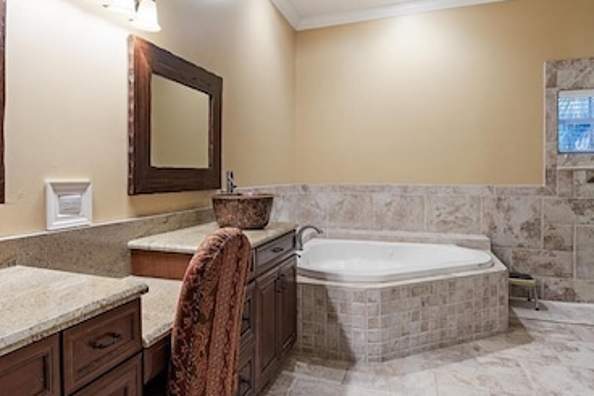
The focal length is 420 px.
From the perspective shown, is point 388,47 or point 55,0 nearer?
point 55,0

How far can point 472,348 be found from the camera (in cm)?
303

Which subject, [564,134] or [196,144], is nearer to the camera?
[196,144]

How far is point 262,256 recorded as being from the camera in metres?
2.07

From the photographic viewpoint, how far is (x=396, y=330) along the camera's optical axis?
9.27 feet

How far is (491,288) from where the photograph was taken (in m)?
3.24

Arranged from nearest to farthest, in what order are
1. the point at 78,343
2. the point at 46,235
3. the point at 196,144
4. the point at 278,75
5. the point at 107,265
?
the point at 78,343 < the point at 46,235 < the point at 107,265 < the point at 196,144 < the point at 278,75

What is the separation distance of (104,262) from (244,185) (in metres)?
1.63

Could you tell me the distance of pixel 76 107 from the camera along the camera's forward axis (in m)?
1.52

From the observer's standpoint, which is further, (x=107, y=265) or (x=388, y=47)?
(x=388, y=47)

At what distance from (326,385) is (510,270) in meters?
2.39

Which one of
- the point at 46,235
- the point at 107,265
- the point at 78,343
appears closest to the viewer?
the point at 78,343

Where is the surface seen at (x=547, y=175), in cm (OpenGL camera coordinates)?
(213, 21, -397)

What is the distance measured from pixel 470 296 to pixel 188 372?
95.5 inches

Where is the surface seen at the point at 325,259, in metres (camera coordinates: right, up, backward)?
(0.22, -0.54, -3.87)

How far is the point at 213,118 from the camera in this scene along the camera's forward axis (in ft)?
8.48

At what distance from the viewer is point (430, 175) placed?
4.22m

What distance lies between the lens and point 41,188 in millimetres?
1369

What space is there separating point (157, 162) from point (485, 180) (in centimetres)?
318

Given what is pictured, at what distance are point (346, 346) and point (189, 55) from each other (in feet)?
6.67

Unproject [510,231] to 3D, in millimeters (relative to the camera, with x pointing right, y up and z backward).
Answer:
(1856, -284, -4058)

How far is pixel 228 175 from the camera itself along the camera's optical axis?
105 inches

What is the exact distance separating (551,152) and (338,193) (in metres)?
1.86
